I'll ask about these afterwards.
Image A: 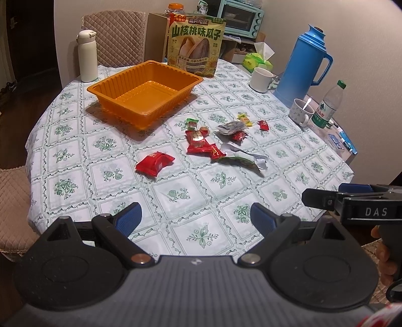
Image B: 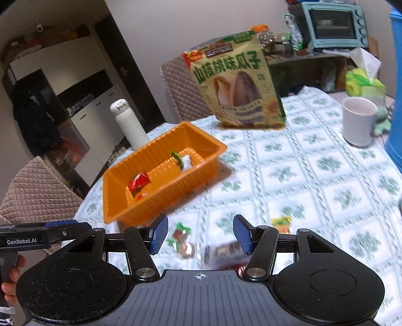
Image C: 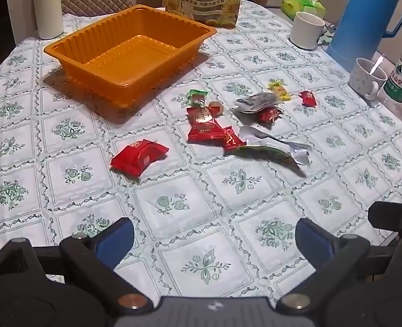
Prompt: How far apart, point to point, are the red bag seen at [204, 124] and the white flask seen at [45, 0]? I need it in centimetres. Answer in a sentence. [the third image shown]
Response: The distance is about 48.5 centimeters.

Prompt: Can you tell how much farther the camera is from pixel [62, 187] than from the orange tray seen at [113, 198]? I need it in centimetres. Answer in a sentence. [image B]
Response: Pixel [62, 187] sits 47.7 centimeters further back.

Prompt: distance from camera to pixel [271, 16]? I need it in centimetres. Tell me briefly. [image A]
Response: Around 113.5 centimeters.

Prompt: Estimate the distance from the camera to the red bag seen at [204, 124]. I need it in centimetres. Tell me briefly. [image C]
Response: Somewhere near 39.8 centimeters.

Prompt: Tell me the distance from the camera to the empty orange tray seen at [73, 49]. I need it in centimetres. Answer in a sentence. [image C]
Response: It's about 45.8 centimeters away.

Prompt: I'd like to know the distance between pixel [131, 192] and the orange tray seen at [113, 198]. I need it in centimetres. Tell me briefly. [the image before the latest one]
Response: Estimated: 7.1 centimeters.

